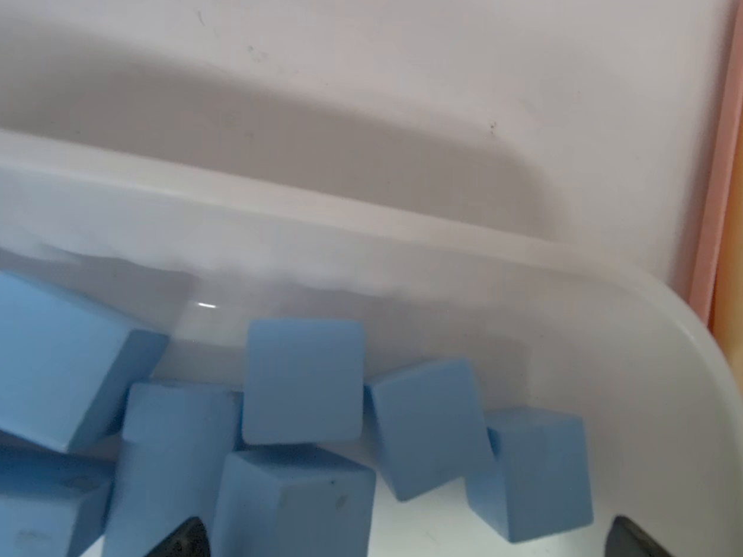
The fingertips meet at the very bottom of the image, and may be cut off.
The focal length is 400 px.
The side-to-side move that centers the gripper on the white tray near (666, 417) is 2.7 inches right.
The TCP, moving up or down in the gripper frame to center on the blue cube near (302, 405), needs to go 0.9 inches up.
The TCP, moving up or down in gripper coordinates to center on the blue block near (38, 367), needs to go 1.5 inches up.
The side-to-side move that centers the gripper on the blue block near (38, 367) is 3.3 inches left.
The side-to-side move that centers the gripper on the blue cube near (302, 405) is 1.1 inches left.
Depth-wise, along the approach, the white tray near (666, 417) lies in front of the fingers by 0.9 inches.
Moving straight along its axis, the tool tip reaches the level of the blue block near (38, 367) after 0.4 inches.
